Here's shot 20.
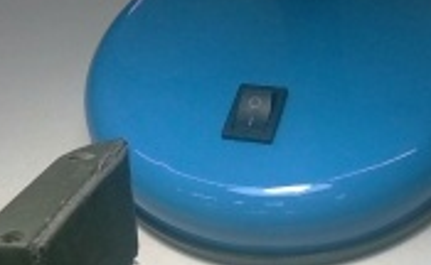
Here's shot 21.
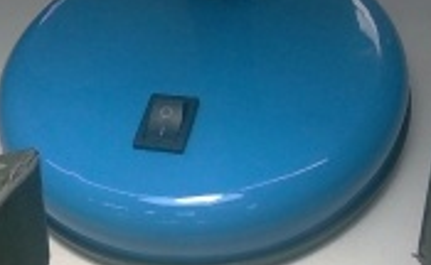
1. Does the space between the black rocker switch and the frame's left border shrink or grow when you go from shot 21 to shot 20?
grow
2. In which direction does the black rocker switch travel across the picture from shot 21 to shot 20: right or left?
right
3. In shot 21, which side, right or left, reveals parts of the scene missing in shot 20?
right
